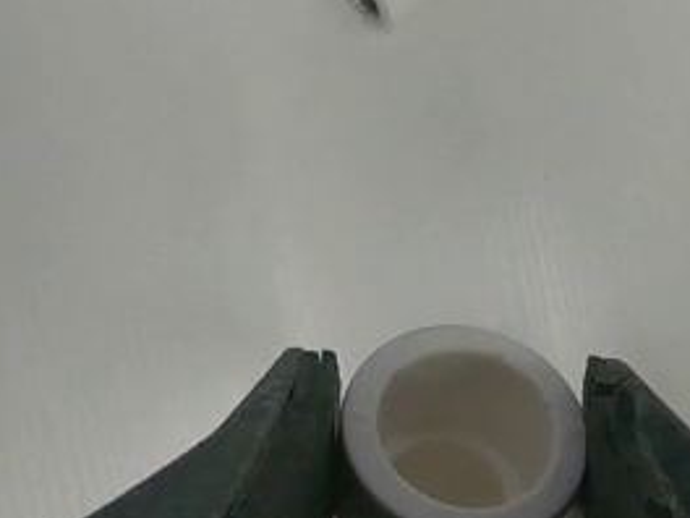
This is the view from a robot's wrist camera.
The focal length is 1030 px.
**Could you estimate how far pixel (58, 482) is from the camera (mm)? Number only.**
401

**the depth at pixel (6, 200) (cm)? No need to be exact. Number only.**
40

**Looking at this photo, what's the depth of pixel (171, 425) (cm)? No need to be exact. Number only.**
41

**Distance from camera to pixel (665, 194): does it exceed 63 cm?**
no

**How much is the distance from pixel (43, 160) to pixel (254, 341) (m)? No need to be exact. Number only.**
0.10

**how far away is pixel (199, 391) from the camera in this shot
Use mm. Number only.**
412

